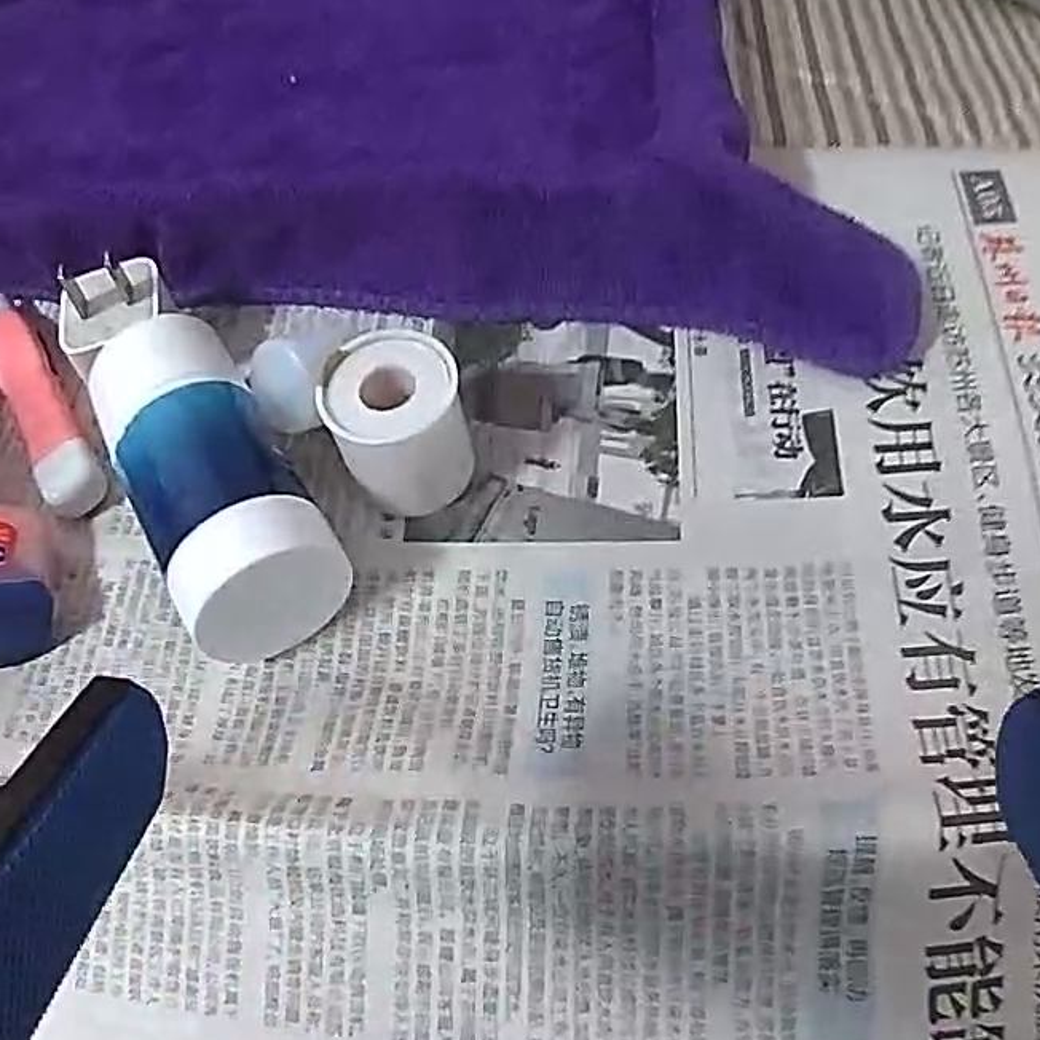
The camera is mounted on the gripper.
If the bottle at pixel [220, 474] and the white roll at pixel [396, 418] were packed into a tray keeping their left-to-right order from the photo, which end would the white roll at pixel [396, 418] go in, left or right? right
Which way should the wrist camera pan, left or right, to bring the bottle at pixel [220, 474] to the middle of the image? left
